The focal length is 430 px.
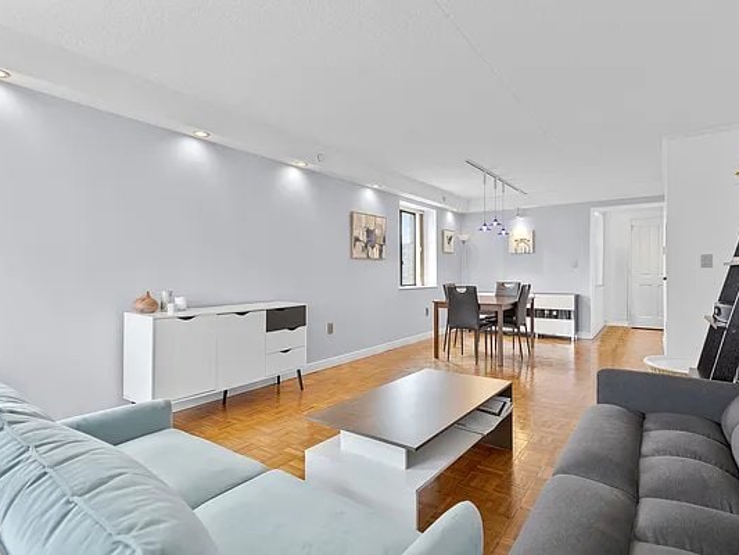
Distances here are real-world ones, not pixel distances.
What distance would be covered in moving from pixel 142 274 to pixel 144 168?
0.76m

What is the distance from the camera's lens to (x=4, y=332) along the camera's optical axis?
247 cm

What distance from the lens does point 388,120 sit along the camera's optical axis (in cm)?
355

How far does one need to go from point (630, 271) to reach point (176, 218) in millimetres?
7909

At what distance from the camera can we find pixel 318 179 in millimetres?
4612

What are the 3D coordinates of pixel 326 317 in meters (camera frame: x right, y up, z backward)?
(-0.47, -0.44, -4.72)

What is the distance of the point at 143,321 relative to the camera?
112 inches

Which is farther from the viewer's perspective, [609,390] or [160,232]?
[160,232]

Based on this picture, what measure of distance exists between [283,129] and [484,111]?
1.75 m

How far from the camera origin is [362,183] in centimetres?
513

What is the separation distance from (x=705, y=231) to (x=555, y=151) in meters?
1.55

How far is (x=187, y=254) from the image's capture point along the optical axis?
3.40 m

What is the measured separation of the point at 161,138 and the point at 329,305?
7.68ft

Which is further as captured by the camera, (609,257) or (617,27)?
(609,257)

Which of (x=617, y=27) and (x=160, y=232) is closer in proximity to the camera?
(x=617, y=27)

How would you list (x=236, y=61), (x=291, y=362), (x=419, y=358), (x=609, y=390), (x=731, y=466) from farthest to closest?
1. (x=419, y=358)
2. (x=291, y=362)
3. (x=236, y=61)
4. (x=609, y=390)
5. (x=731, y=466)

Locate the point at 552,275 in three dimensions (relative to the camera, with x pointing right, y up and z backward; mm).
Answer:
(2966, 32, -6884)

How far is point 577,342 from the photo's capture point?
20.6 feet

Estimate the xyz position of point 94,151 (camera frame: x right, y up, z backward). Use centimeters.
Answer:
(-182, 83, -285)

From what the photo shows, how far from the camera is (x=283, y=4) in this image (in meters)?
2.01

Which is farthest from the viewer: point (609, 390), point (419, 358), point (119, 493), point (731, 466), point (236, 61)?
point (419, 358)

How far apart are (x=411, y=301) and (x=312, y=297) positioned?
2.13 meters

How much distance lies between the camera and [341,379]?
421cm
